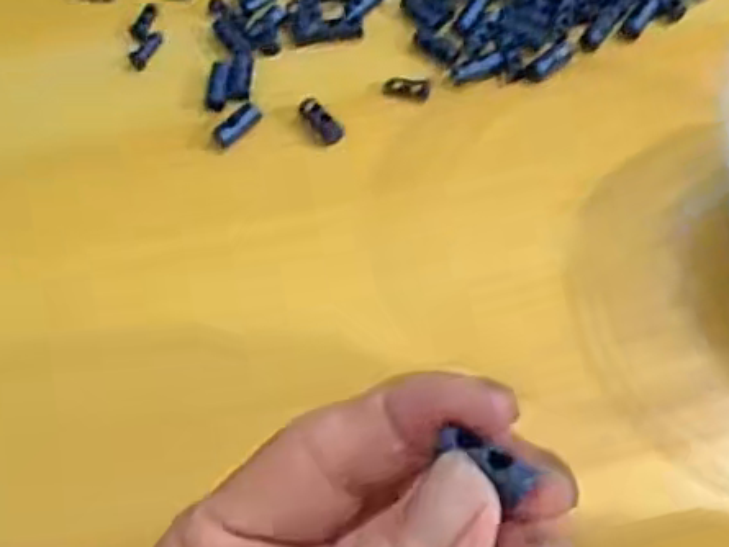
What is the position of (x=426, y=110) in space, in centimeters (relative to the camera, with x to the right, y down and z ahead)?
(2.2, -5.9, 32.9)

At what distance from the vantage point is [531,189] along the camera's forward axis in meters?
0.318

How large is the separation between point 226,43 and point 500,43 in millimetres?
102

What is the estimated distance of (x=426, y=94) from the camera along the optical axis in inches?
13.08

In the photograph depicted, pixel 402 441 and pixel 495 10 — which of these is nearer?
pixel 402 441

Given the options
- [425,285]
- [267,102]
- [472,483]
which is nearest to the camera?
[472,483]

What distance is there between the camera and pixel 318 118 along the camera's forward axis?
0.324m

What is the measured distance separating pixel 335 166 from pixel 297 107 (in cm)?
2.7

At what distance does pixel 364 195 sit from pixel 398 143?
0.082 feet

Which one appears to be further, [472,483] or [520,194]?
[520,194]

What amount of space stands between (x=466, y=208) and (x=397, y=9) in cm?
8.9

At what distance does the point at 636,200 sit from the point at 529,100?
0.177ft

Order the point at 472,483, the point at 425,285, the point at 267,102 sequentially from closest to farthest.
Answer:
the point at 472,483
the point at 425,285
the point at 267,102

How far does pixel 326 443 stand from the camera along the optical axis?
17.9cm

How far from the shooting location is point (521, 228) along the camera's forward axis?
1.018 ft

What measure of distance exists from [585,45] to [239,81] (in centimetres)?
12.9

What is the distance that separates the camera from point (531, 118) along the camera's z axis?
33.0 centimetres

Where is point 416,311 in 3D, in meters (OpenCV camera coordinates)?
(0.017, 0.012, 0.292)

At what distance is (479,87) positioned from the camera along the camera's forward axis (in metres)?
0.334

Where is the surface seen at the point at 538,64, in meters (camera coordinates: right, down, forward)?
(0.064, -0.077, 0.334)

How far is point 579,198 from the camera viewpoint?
0.316 m

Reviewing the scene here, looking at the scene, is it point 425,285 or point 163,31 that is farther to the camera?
point 163,31

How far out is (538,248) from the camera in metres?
0.306
